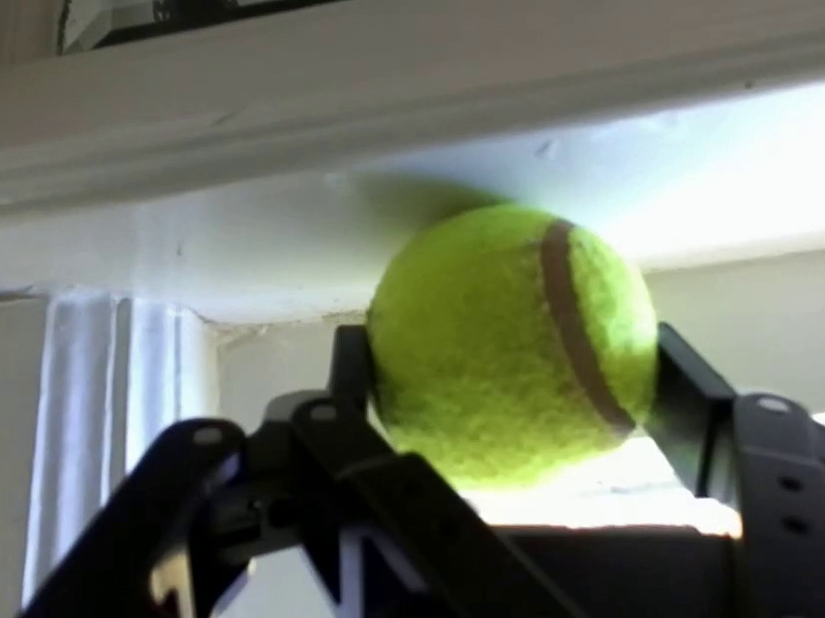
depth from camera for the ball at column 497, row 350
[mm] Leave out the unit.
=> 135
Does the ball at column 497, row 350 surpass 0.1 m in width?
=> No
